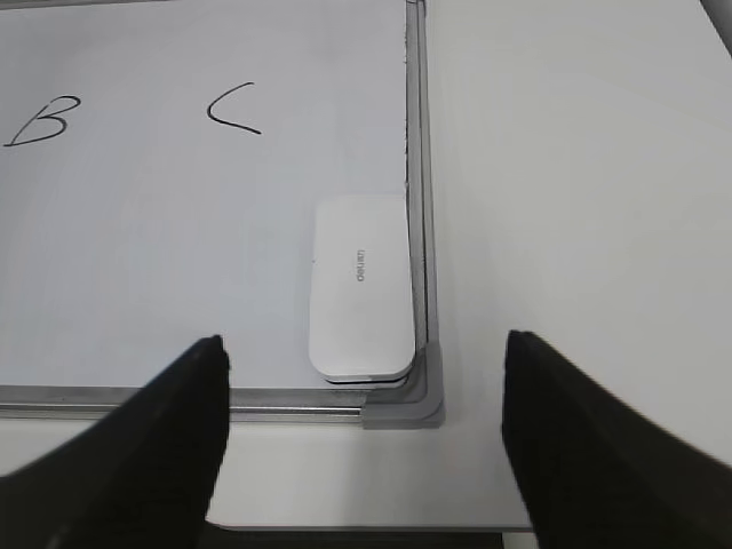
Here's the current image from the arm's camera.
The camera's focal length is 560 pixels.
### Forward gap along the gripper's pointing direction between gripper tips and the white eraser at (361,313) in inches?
I'd say 8 inches.

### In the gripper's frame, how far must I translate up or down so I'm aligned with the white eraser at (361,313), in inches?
You'd move 4 inches down.

